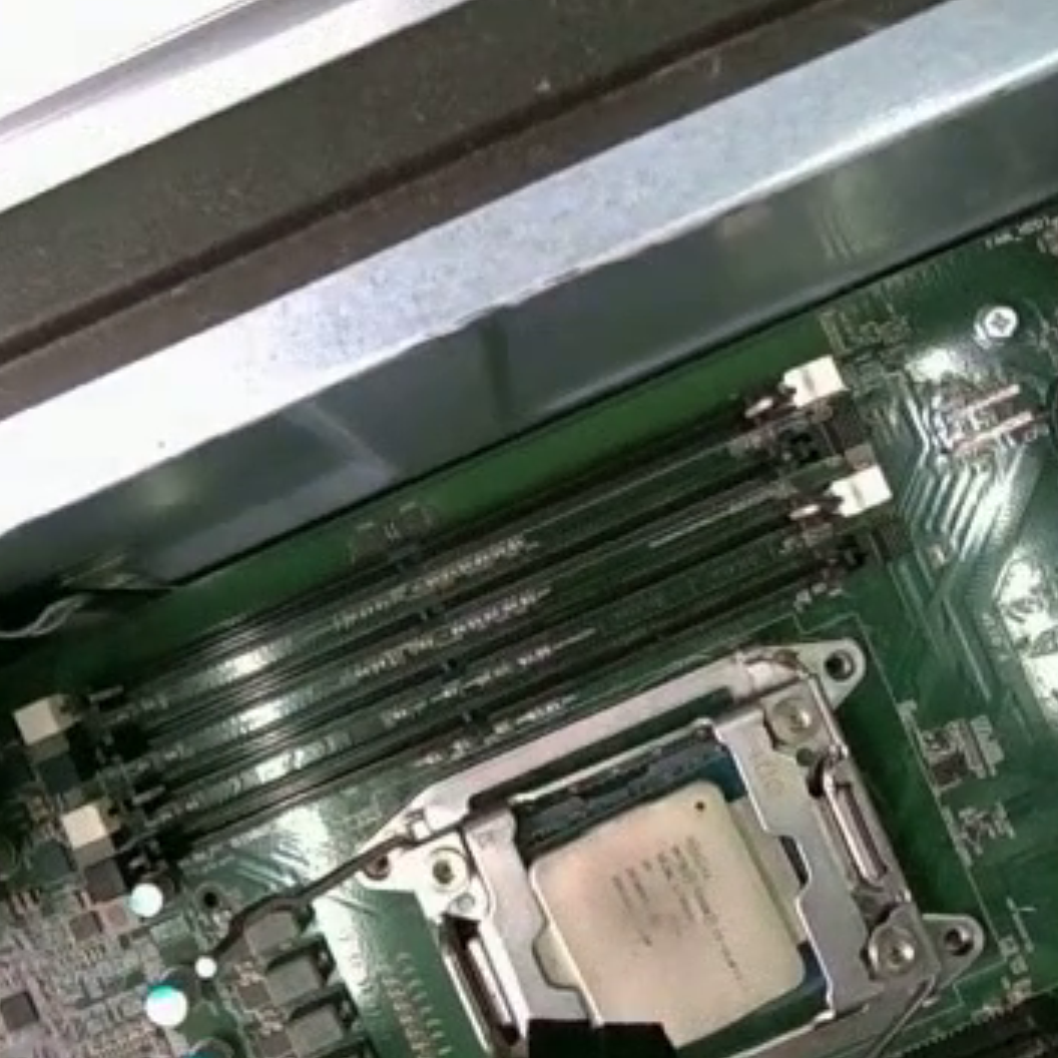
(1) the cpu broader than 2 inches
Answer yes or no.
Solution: No
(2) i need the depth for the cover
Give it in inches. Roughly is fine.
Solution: 8 inches from the camera.
